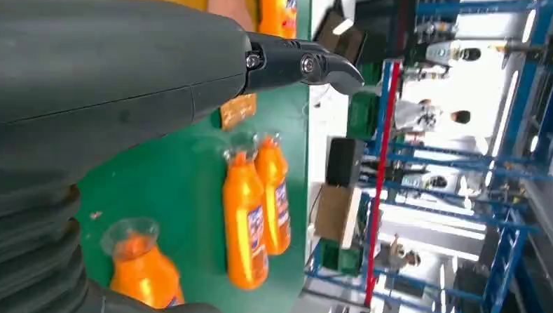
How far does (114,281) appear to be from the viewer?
1.181ft

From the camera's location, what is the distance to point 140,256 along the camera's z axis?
1.173 ft

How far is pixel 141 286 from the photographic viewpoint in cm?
35.6

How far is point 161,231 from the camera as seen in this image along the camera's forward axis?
44.3 centimetres

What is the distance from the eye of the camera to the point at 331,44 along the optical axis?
85.1 centimetres

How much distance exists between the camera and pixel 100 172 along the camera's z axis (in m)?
0.343

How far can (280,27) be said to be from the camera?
556 mm
